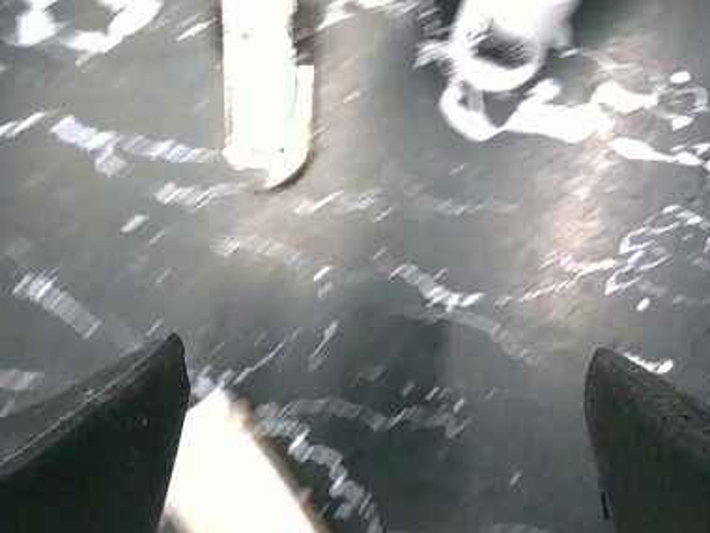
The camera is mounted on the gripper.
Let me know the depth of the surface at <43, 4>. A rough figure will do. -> 0.23 m.
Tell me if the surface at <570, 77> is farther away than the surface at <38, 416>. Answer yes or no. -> Yes.
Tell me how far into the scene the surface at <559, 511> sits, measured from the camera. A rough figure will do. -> 0.23 m.
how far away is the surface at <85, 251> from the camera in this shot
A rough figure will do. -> 0.23 m.
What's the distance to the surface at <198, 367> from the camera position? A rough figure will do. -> 0.23 m.
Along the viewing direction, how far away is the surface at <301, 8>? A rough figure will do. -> 0.22 m.
